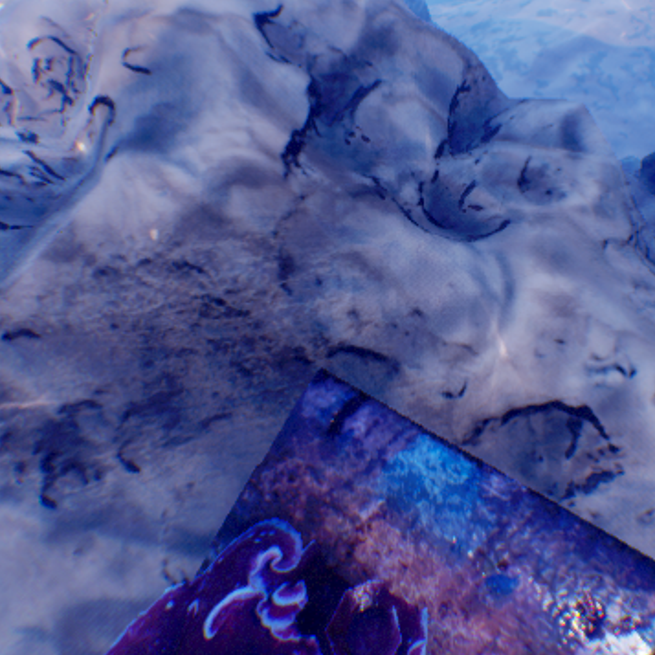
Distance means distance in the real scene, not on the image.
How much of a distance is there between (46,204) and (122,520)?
2021mm

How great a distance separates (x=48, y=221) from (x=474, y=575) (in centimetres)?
318

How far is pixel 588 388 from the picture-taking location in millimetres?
3296

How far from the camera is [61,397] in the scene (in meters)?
3.79

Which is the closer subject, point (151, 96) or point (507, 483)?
point (507, 483)

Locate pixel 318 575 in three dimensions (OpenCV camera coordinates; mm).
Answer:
(-6, 969, 2565)

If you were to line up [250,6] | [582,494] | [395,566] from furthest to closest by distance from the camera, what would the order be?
[250,6] > [582,494] > [395,566]

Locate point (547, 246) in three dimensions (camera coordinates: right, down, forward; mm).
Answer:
(1455, -534, 3640)

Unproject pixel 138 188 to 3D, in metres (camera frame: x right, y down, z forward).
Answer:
(-1.04, -0.82, 3.48)

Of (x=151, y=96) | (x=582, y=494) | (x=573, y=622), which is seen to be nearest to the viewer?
(x=573, y=622)

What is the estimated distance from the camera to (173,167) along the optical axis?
3.48 metres

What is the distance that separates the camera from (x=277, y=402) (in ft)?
13.2

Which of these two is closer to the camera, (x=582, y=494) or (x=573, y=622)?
(x=573, y=622)

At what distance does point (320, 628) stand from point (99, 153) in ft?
9.85

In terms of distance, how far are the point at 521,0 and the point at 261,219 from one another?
36.5 ft

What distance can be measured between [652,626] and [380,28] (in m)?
3.96

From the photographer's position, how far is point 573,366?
10.9ft

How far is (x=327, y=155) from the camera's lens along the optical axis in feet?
12.9

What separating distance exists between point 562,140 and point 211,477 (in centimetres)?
351

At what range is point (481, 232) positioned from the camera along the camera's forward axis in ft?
12.5

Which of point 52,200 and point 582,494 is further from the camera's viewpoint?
point 52,200

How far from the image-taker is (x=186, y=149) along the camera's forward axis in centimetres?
352

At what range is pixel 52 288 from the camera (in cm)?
357
